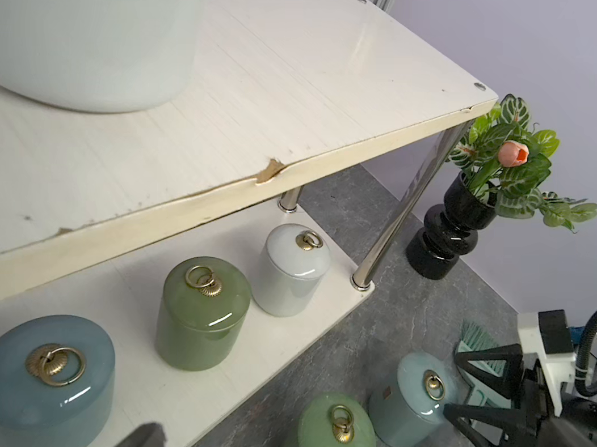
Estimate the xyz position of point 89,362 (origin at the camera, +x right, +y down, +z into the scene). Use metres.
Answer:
(-0.139, 0.089, 0.278)

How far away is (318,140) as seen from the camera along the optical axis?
0.178 meters

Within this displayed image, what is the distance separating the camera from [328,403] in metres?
0.369

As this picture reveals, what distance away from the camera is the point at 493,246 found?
0.774 m

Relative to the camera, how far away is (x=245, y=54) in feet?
0.696

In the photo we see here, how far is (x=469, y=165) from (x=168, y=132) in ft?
1.628

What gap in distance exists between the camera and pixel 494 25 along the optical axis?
26.39 inches

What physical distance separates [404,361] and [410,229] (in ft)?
1.222

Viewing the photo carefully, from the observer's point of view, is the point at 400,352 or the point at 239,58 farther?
the point at 400,352

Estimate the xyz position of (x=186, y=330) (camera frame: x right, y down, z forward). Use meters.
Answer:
(-0.090, 0.084, 0.332)

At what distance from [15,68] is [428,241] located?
0.628 meters

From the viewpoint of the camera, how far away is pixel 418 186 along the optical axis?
41.3 centimetres

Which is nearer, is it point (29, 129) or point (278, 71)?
point (29, 129)

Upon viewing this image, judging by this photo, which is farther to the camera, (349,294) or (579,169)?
(579,169)

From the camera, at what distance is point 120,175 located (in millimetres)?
122

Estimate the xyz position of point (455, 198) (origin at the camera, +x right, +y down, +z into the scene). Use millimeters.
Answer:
(264, -39, 607)

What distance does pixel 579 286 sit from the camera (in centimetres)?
67.7

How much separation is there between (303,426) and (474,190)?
0.411 m

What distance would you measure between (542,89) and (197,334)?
68.3 cm

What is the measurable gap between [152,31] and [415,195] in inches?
13.42

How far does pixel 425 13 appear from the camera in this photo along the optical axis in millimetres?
752

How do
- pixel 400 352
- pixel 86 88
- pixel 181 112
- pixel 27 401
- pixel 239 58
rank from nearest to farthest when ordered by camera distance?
pixel 86 88
pixel 181 112
pixel 239 58
pixel 27 401
pixel 400 352

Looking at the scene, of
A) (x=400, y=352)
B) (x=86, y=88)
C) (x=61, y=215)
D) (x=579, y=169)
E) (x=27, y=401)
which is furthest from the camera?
(x=579, y=169)
